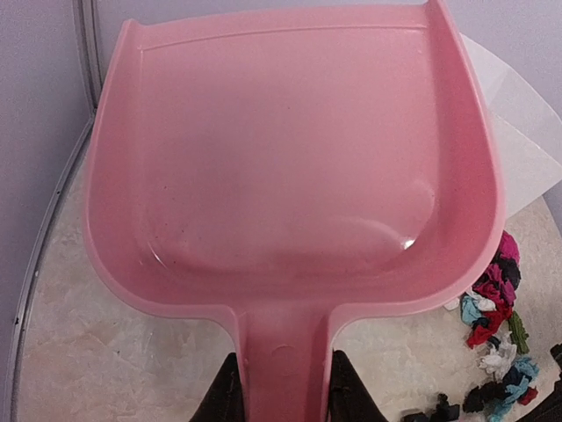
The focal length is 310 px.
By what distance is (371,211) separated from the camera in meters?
0.12

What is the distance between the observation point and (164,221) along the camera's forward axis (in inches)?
4.90

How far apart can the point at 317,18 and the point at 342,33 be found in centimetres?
1.3

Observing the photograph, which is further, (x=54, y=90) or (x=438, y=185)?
(x=54, y=90)

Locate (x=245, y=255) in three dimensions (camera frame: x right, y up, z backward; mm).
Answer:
(-14, -17, -120)

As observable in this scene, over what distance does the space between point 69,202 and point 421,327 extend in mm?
520

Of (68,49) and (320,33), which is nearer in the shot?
(320,33)

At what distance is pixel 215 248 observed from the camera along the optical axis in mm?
122

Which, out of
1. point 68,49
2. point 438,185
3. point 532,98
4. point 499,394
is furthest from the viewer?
point 68,49

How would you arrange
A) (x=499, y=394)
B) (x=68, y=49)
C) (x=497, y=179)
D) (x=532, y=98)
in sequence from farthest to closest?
(x=68, y=49) > (x=499, y=394) > (x=532, y=98) > (x=497, y=179)

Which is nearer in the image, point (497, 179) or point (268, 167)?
point (497, 179)

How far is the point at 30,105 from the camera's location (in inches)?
11.80

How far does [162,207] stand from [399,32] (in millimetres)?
127

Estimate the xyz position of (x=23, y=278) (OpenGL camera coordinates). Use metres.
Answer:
(-0.347, -0.089, -0.308)

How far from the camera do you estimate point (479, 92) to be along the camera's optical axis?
0.09m

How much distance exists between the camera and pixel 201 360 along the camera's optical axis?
30.3cm

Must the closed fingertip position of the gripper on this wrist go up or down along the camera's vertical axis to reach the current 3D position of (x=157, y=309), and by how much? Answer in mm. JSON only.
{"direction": "up", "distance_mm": 25}

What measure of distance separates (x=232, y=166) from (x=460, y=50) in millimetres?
102

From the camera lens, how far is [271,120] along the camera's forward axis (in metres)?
0.12

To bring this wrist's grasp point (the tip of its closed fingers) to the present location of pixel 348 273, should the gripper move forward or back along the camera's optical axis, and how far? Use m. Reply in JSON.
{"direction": "forward", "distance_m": 0.019}

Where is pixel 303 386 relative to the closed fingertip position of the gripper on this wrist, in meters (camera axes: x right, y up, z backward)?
(0.004, 0.006, 0.024)

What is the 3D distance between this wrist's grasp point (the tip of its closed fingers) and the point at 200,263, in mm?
53

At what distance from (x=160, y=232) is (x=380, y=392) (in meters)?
0.34

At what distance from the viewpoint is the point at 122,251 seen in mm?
108

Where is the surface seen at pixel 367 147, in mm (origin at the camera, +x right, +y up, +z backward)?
(33, 25, -117)

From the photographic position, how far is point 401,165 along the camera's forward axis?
0.376 ft

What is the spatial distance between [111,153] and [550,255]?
33.55 inches
